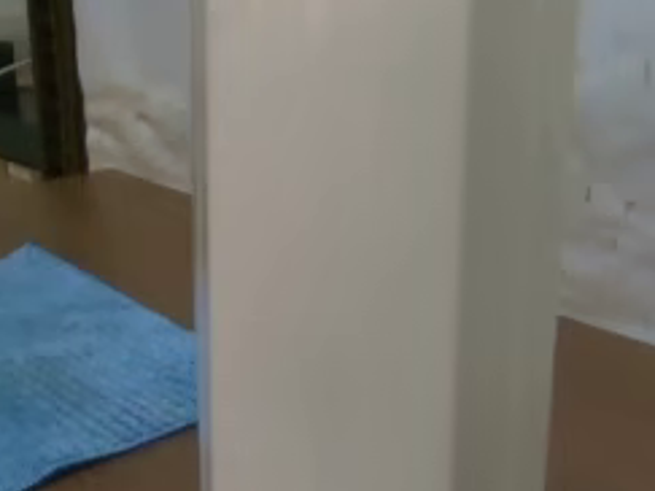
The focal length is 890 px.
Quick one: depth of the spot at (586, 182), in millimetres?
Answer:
Roughly 525 mm.
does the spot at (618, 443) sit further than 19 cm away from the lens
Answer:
Yes.
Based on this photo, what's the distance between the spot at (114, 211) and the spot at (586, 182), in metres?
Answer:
Roughly 0.419 m.
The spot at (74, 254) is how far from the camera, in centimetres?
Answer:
Roughly 67.1 cm.
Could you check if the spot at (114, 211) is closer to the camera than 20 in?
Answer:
No.
